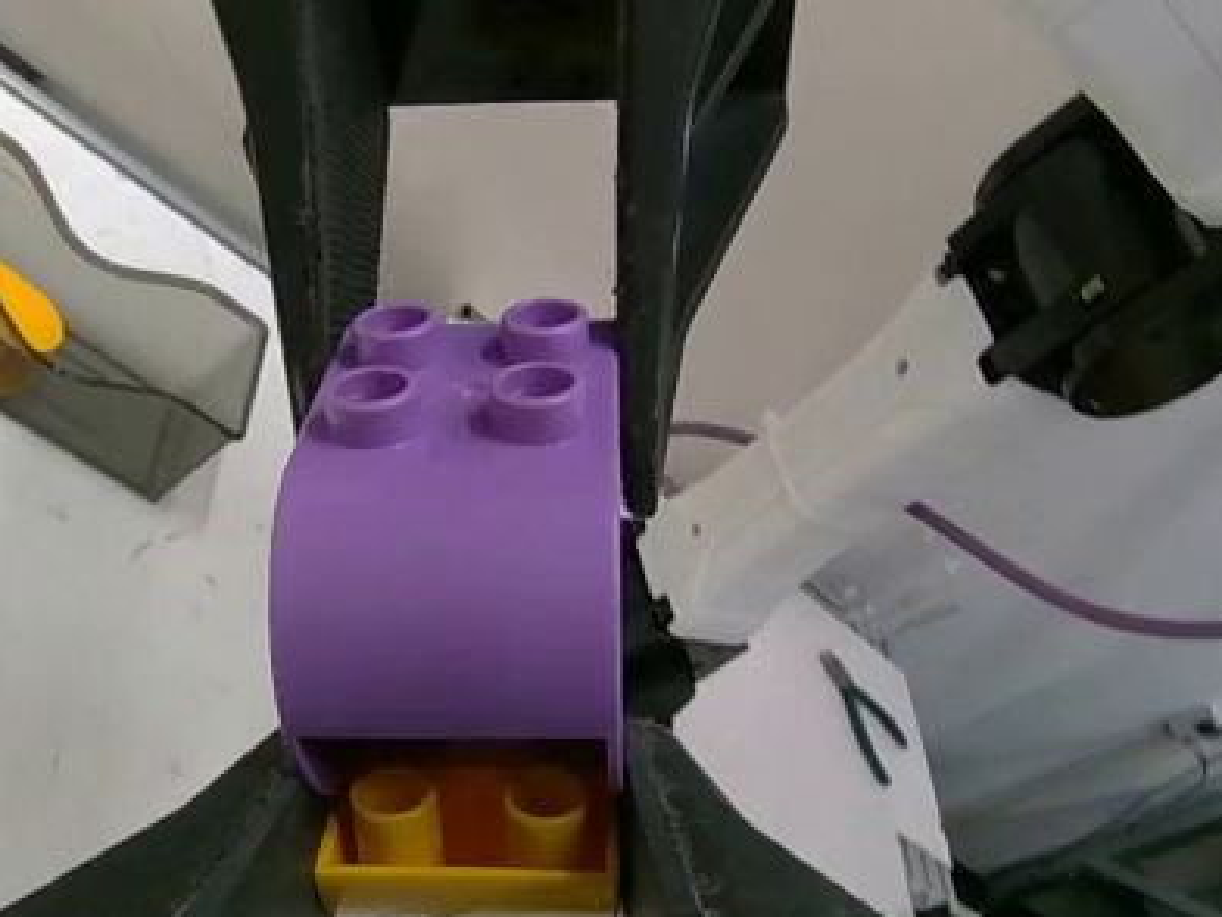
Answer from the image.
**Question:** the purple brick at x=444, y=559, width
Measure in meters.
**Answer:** 0.031

